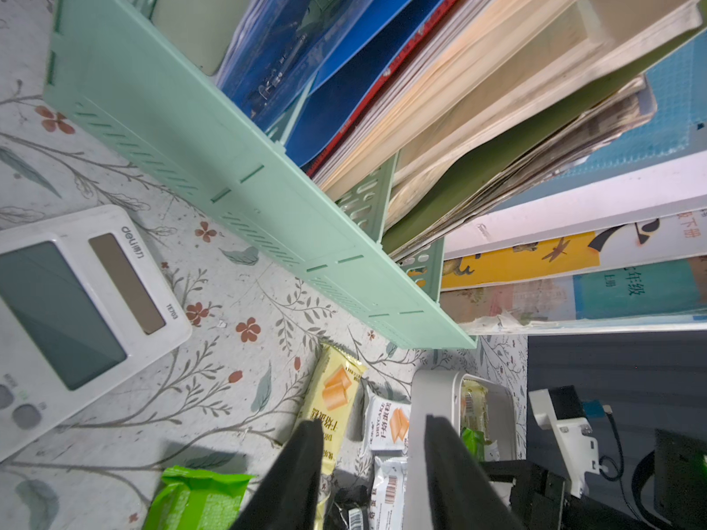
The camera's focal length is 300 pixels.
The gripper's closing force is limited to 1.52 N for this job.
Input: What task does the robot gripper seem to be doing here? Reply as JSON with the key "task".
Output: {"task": "picking up small wrapped packets from the tabletop, perhaps to put them in a container"}
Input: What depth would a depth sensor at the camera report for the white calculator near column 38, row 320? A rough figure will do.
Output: Depth: 0.13 m.
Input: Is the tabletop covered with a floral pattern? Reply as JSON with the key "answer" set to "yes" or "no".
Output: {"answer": "yes"}
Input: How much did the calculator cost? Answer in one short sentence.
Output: The photo can't tell me what the calculator cost.
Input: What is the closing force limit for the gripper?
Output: 1.52 N
